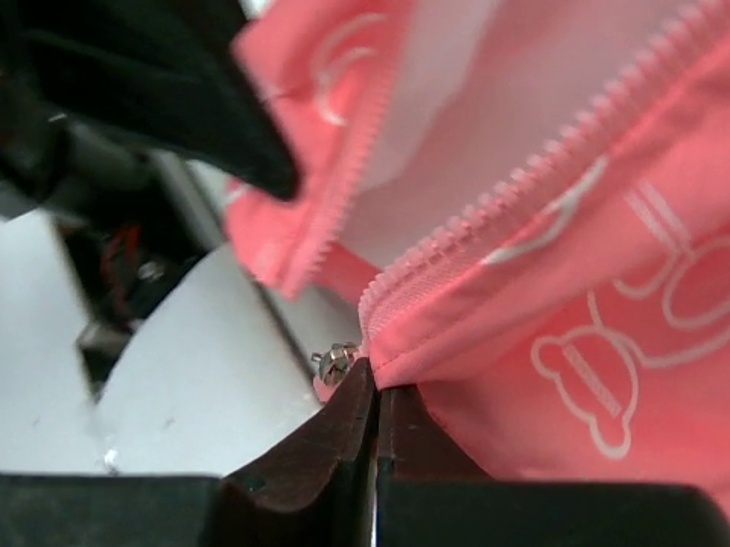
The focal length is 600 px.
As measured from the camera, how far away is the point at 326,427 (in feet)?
0.321

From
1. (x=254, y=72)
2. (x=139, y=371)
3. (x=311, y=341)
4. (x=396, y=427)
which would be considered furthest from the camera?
(x=139, y=371)

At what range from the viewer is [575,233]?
0.375 ft

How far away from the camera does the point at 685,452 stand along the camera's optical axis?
0.161 meters

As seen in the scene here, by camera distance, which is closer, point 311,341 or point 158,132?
point 158,132

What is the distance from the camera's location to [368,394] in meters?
0.116

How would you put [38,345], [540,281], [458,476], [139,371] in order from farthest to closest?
[38,345] → [139,371] → [540,281] → [458,476]

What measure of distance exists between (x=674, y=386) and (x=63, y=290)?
0.447 m

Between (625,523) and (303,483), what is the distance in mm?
49

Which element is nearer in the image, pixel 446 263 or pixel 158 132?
pixel 446 263

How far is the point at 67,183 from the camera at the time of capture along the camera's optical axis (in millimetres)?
389

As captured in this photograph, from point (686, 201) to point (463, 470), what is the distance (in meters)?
0.071

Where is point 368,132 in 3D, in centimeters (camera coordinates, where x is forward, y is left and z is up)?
(15.7, -0.1, 3.6)

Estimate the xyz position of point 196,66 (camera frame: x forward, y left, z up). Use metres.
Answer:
(0.159, 0.043, 0.054)

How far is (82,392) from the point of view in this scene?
0.422 metres

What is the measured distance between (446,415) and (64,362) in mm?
385

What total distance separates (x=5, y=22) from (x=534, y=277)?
0.156m

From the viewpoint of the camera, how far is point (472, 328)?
4.79 inches

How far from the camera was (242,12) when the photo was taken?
0.534ft

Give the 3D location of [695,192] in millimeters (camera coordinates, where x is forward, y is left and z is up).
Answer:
(110, -63, 16)

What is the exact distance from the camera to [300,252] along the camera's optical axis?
0.577 ft

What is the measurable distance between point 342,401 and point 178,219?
327 millimetres

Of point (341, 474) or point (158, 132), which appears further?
point (158, 132)
